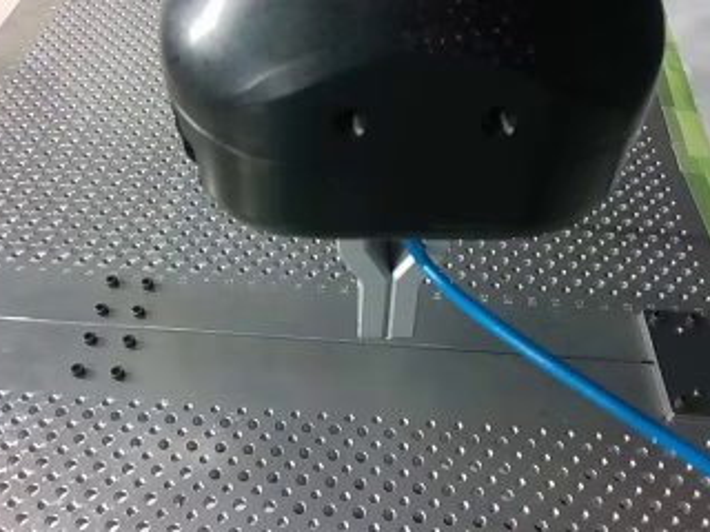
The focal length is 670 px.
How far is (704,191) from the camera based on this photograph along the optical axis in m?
0.682

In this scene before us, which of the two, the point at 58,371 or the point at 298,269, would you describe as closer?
the point at 58,371

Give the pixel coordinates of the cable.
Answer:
(573, 377)

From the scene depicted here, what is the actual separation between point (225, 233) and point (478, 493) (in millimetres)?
316

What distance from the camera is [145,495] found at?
1.465 ft

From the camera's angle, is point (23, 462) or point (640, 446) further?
point (640, 446)

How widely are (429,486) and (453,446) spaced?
0.120 ft

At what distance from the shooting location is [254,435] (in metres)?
0.479

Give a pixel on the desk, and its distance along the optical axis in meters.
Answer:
(85, 167), 0.670 meters

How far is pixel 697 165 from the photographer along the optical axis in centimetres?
71.0

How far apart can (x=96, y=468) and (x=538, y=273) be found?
0.390 metres

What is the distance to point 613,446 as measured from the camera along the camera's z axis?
488 millimetres

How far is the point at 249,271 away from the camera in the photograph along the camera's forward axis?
586 mm

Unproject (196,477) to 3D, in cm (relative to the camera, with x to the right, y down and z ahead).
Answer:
(-10.9, 14.5, 45.5)

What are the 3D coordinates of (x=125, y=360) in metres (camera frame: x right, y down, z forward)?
(-0.178, 0.073, 0.518)

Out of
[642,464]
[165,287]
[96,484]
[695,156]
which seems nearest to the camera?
[96,484]

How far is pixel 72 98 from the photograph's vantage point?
2.446 ft

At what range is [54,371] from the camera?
508 mm

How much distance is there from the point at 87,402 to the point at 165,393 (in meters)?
0.056
